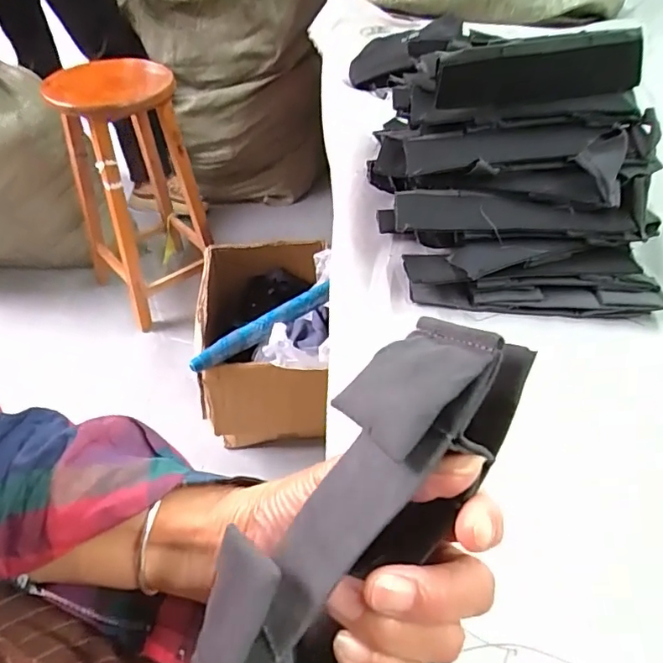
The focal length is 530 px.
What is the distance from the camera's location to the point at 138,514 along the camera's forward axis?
0.23 m

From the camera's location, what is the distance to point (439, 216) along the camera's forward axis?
1.488ft

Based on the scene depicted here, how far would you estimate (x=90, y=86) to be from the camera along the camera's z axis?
114.5 centimetres

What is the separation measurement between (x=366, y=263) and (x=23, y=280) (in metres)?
1.46

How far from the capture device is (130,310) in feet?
4.82

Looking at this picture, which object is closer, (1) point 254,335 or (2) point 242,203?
(1) point 254,335

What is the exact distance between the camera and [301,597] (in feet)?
0.53

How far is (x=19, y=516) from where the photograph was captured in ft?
0.76

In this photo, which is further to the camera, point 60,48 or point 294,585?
point 60,48

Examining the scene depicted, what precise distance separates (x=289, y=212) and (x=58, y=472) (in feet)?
5.77

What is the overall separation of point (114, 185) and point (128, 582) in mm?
1143

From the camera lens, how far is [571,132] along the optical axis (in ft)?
1.49

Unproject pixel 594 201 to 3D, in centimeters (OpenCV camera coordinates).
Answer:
(21.3, -10.5, 42.9)

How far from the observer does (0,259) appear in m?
1.61

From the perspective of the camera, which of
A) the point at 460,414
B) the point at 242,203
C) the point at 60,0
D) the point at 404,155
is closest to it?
the point at 460,414

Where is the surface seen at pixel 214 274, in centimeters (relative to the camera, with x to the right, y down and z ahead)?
(-30.1, -14.6, 136.7)

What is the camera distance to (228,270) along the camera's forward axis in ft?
4.46

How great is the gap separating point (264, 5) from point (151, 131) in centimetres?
52.1

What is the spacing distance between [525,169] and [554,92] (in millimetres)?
88

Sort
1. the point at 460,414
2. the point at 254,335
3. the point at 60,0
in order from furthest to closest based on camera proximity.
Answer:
the point at 60,0
the point at 254,335
the point at 460,414

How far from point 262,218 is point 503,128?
155.8cm

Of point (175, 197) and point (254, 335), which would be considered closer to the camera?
point (254, 335)

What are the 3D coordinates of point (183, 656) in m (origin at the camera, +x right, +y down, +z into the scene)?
(-0.085, 0.187, 0.305)
